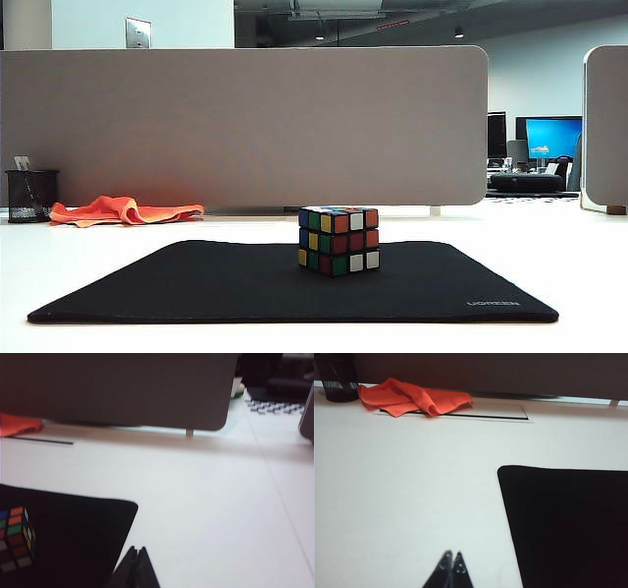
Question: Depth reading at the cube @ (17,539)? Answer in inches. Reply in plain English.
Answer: The cube @ (17,539) has a depth from the camera of 10.9 inches.

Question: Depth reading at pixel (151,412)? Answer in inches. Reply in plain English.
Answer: Pixel (151,412) has a depth from the camera of 26.3 inches.

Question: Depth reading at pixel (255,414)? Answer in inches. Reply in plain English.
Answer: Pixel (255,414) has a depth from the camera of 34.8 inches.

